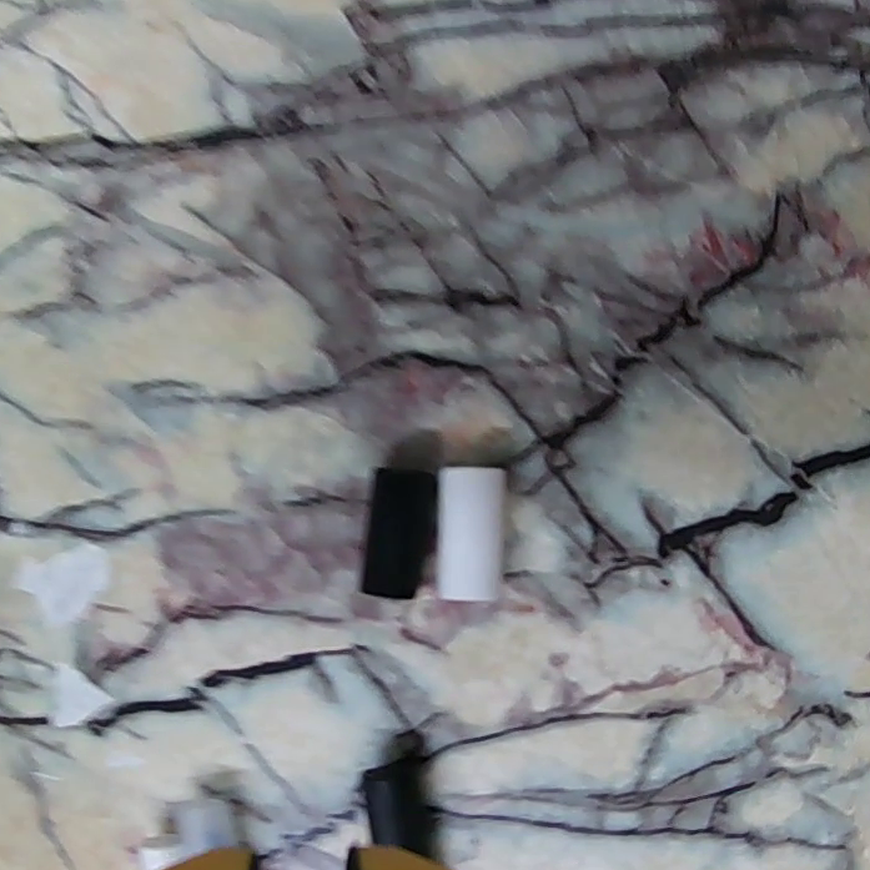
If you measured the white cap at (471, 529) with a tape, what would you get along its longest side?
approx. 3.2 cm
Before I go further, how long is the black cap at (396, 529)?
approx. 3.2 cm
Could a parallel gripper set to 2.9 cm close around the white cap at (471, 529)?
yes
